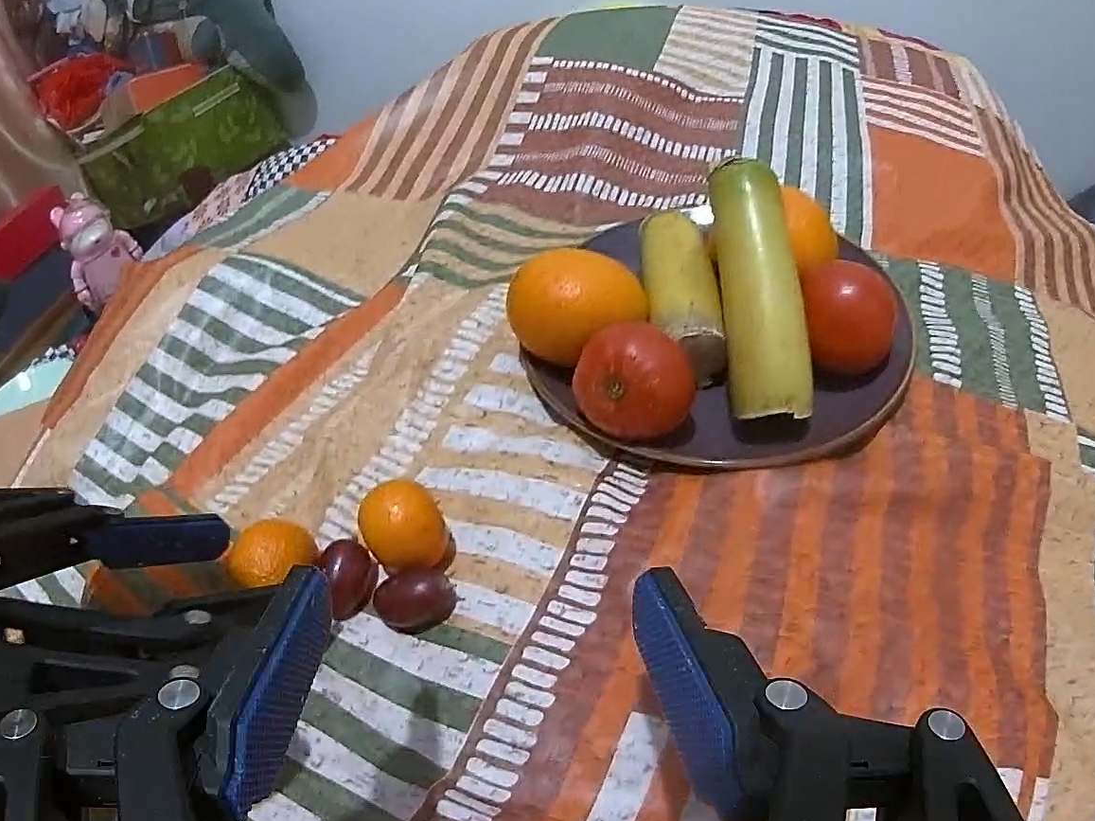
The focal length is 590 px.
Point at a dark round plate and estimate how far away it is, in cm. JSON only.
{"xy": [855, 409], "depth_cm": 19.6}
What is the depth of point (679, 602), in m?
0.100
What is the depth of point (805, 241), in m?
0.225
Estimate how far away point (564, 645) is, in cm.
17.3
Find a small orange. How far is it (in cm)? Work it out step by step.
Location: (566, 294)
Opposite edges: (515, 335), (624, 266)
Size in the image = √((624 − 515)² + (335 − 266)²) = 129 px
True size ≈ 5.7 cm
Depth = focal length × true size ÷ size in the image = 590 × 5.7 ÷ 129 = 26.1 cm
